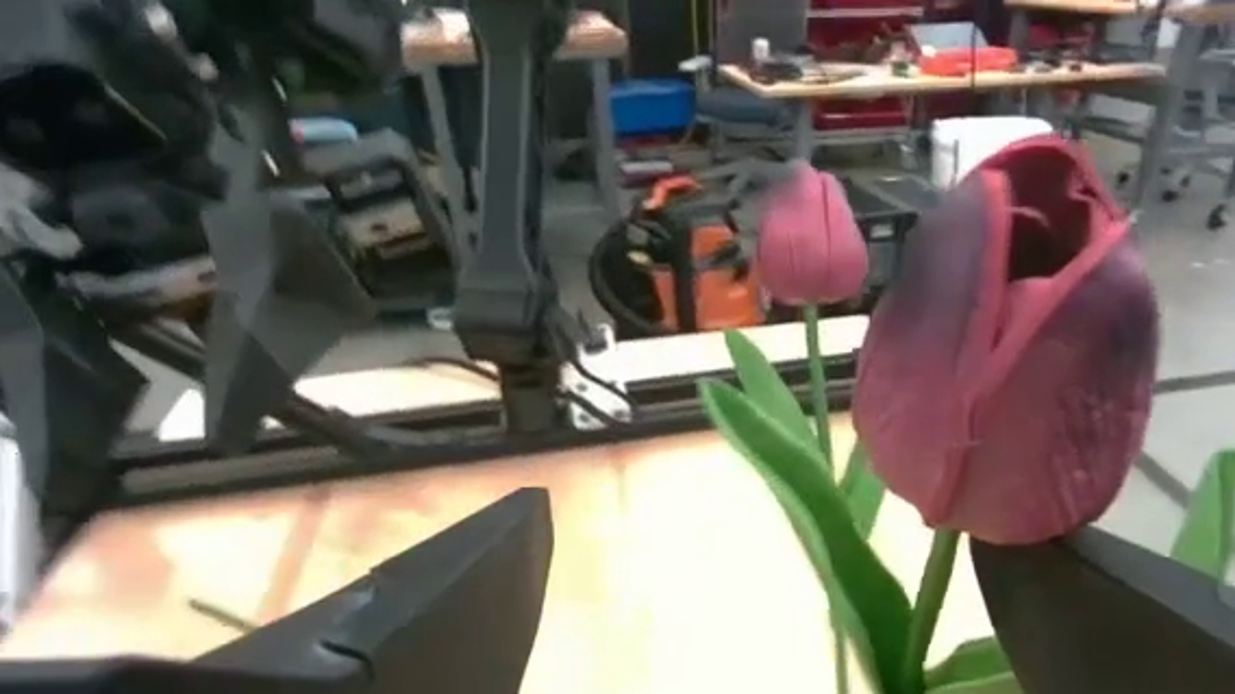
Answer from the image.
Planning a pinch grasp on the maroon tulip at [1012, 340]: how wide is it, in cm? 3.0 cm.
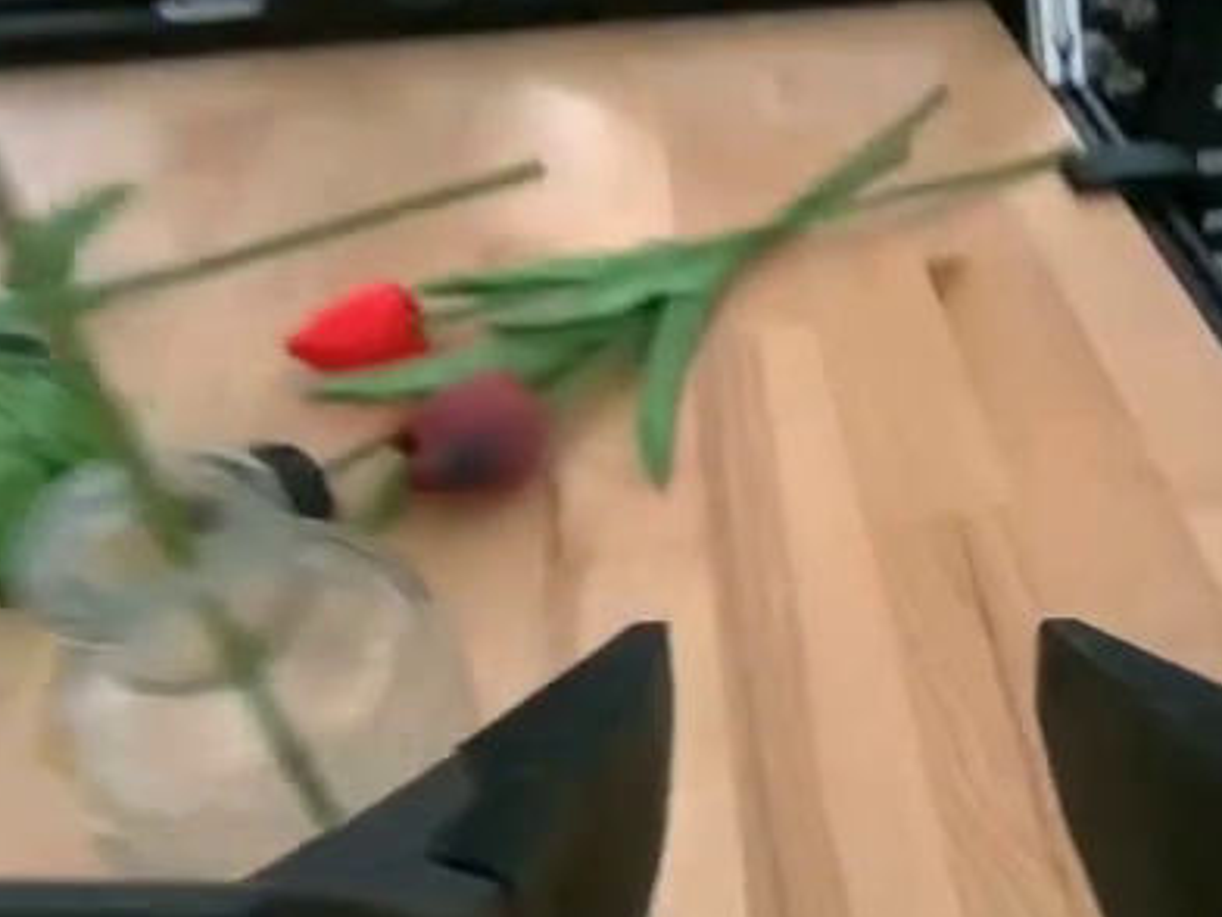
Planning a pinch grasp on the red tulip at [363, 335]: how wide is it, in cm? 2.6 cm.
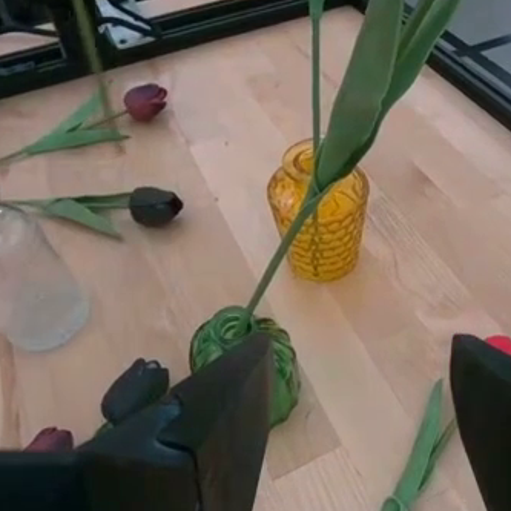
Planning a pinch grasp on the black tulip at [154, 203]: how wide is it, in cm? 4.5 cm.
